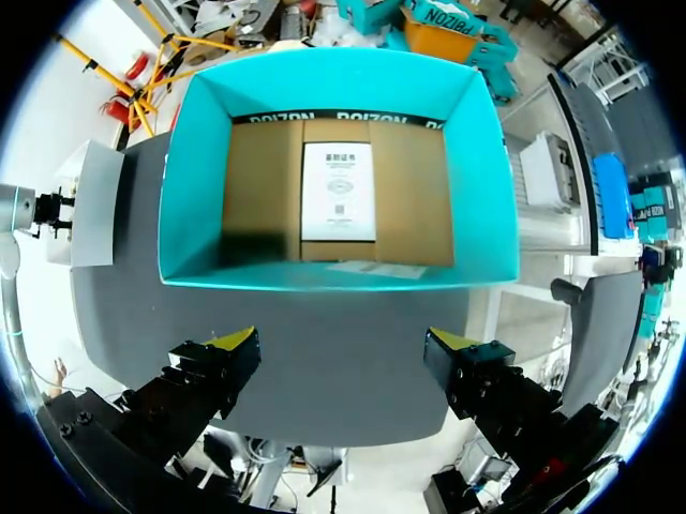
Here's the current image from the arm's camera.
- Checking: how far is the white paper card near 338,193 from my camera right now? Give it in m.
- Somewhere near 0.345 m.
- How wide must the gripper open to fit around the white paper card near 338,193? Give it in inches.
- Around 4.4 in, I'd say.
